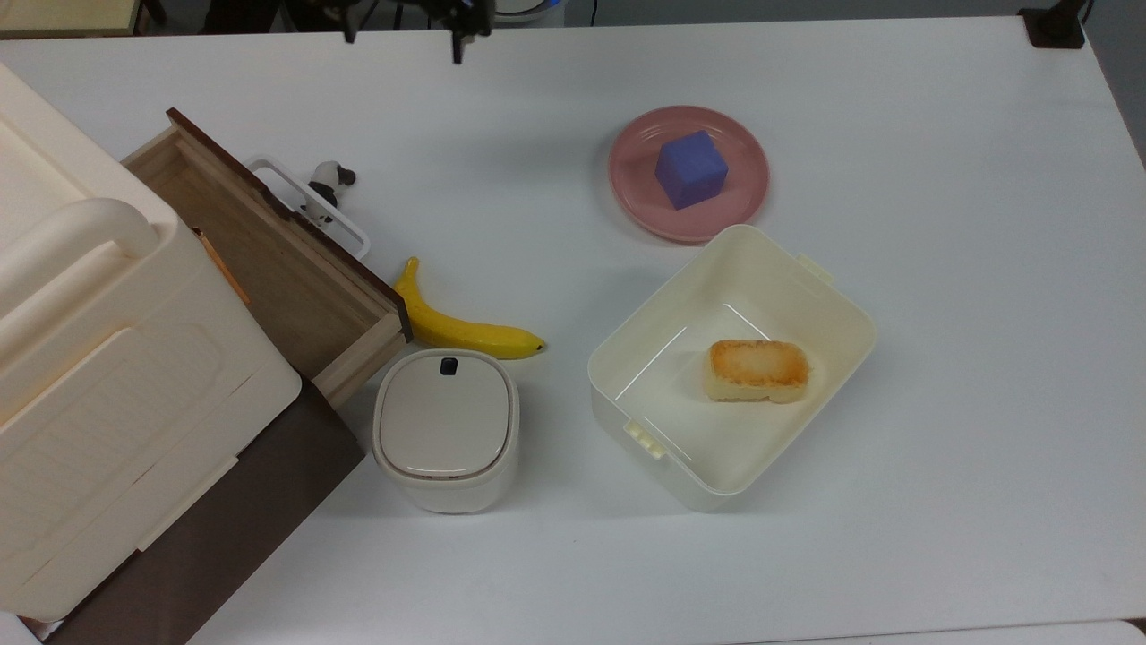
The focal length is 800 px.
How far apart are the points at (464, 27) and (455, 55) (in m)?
0.037
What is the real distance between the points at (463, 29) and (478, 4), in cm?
3.4
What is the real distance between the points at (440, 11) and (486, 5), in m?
0.036
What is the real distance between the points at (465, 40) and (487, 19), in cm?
3.8
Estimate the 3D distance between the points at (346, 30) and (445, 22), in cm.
9.1
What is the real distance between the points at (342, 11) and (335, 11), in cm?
0.6
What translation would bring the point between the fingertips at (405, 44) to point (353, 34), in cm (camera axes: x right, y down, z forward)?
-4.3, -0.6, -0.7
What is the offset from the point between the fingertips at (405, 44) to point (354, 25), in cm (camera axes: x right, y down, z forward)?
-4.1, -1.3, -0.8
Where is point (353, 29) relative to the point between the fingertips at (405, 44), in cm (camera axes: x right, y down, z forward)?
-4.2, -0.9, -1.0
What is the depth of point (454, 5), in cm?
64.4
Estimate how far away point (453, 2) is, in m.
0.640
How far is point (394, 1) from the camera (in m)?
0.624
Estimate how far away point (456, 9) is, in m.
0.648
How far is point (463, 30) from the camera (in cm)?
64.0
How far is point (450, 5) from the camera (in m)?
0.630
